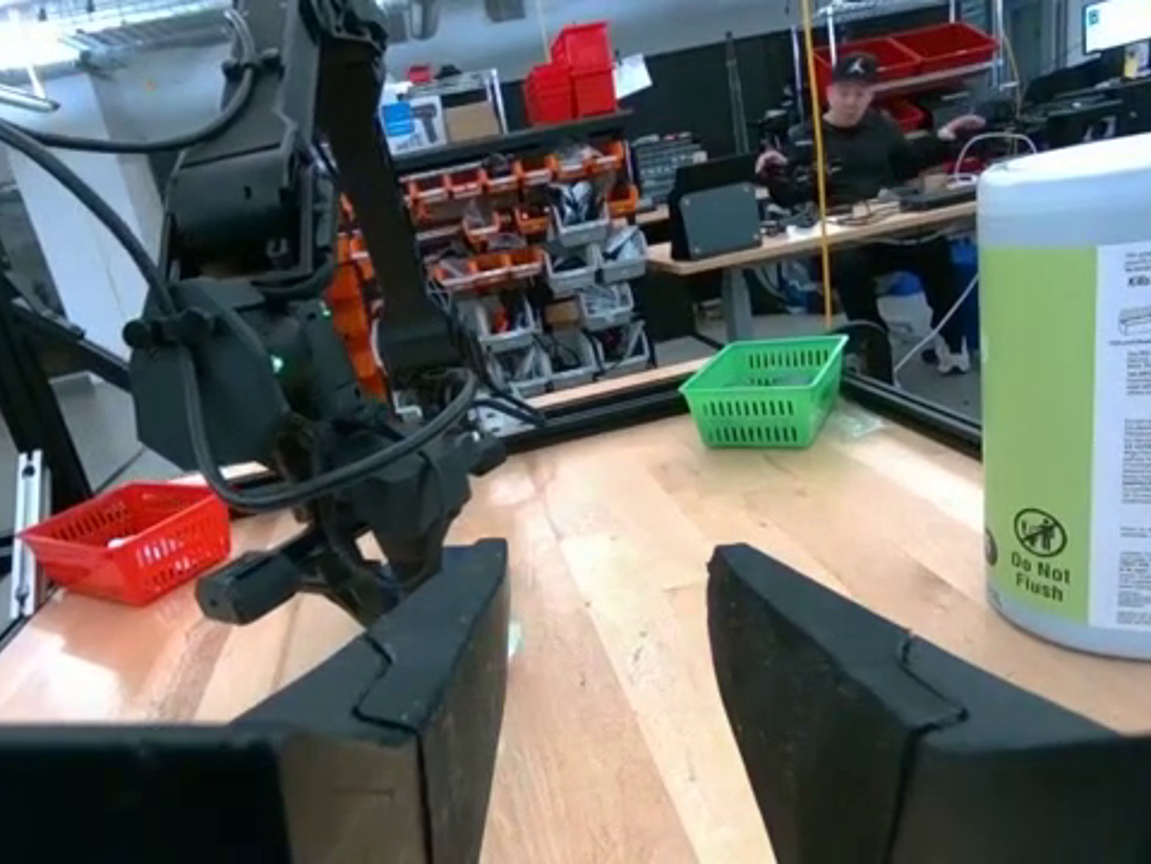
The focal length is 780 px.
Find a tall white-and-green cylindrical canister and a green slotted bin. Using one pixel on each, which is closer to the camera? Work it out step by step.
Tall white-and-green cylindrical canister: at (1135, 226), depth ≈ 28.3 cm
Green slotted bin: at (761, 392), depth ≈ 62.9 cm
Compare the depths: 28.3 < 62.9
Closer: tall white-and-green cylindrical canister
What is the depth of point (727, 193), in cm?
227.0
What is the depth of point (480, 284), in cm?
235.2
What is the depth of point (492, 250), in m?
2.39
